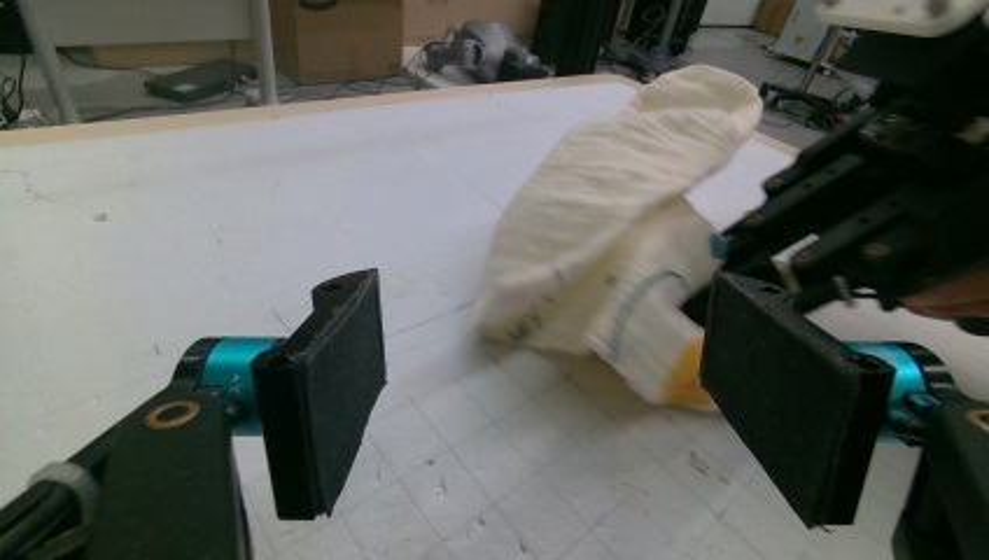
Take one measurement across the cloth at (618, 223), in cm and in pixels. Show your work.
Physical size ≈ 7.9 cm
Edges: (510, 205), (708, 239)
Size in the image = √((708 - 510)² + (239 - 205)²) = 201 px
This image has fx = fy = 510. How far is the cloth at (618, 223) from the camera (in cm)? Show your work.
Distance = focal length · physical size / size in the image = 510 · 7.9 / 201 = 20.0 cm
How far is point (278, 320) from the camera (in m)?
0.205
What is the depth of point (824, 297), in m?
0.175
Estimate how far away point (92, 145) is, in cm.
29.1
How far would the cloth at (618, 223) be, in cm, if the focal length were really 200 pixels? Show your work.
Distance = focal length · physical size / size in the image = 200 · 7.9 / 201 = 7.9 cm
